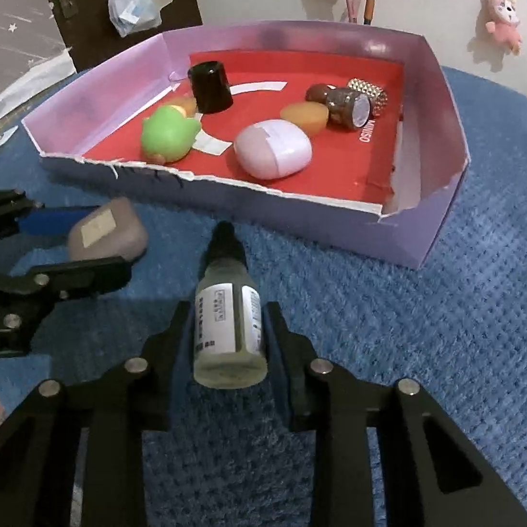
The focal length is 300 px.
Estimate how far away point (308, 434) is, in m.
0.09
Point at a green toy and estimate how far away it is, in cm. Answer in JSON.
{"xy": [168, 133], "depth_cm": 19.8}
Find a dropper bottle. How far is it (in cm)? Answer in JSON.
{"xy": [230, 359], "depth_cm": 9.0}
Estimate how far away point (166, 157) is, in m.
0.21
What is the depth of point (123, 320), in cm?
14.4
